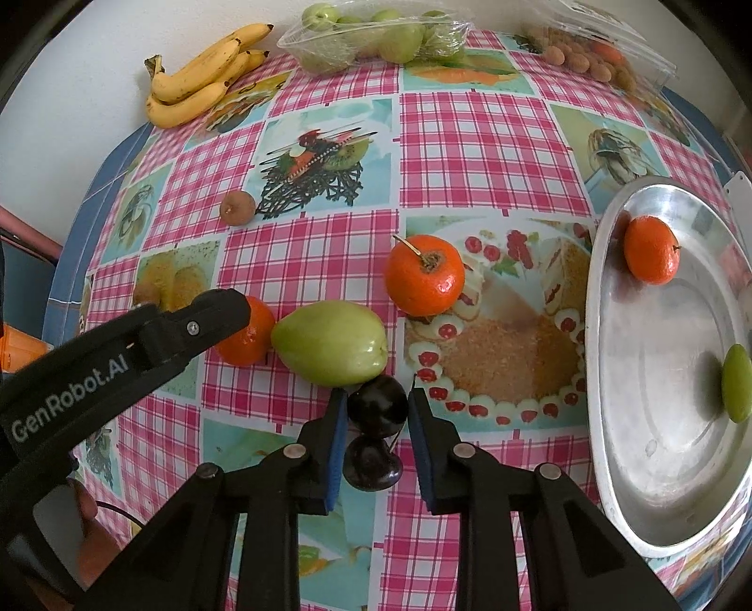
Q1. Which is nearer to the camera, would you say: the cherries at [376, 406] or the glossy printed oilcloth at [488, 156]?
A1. the cherries

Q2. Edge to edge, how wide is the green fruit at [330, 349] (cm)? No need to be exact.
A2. 5 centimetres

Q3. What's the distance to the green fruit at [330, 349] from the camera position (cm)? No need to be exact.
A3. 11 centimetres

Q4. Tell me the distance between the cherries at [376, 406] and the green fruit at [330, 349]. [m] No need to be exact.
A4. 0.03 metres

